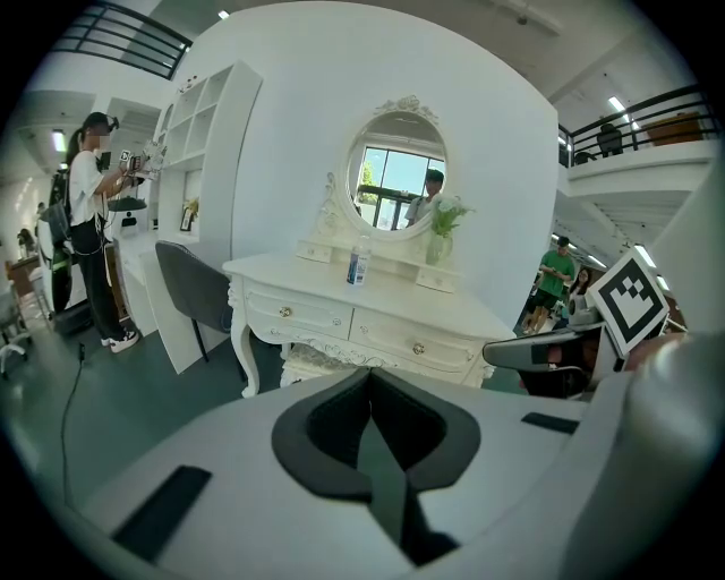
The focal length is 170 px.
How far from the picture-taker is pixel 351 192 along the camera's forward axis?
2.484ft

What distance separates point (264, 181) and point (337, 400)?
3.762 feet

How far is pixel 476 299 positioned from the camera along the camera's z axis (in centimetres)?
69.4

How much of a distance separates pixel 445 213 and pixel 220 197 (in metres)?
1.23

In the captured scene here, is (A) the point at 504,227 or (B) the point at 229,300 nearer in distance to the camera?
(B) the point at 229,300

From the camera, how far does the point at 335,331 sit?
51.7 centimetres

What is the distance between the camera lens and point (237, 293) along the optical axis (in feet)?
1.78

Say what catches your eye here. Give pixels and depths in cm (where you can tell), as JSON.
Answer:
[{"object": "stool", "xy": [320, 360], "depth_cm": 64.5}, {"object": "person", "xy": [92, 228]}, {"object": "oval mirror", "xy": [395, 169]}]

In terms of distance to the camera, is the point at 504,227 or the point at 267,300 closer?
the point at 267,300

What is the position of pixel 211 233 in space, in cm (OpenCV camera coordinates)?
(-94.0, -32.1, 81.1)

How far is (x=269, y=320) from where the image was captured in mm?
522

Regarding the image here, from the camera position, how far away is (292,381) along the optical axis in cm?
63.1

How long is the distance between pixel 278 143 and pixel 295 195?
1.155 feet

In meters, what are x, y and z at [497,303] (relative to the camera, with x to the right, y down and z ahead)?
(0.726, 0.091, 0.805)

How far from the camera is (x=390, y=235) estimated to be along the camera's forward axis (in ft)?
2.52

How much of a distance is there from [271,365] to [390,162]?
54.31 inches

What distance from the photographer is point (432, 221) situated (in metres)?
0.71

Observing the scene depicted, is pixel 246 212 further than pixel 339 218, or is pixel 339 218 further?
pixel 246 212
